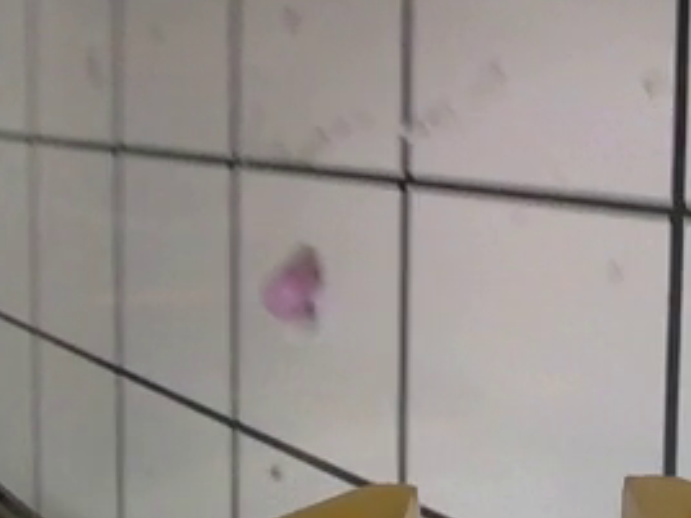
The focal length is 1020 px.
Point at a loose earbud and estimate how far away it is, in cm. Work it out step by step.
Pixel: (297, 282)
Edges: (286, 323), (302, 245)
Size in the image = √((302 - 286)² + (323 - 245)²) = 80 px
Physical size ≈ 2.7 cm
Depth = focal length × physical size / size in the image = 1020 × 2.7 / 80 = 34.4 cm
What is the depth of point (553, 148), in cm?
26.7
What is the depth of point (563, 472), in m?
0.267
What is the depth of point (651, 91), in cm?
24.4
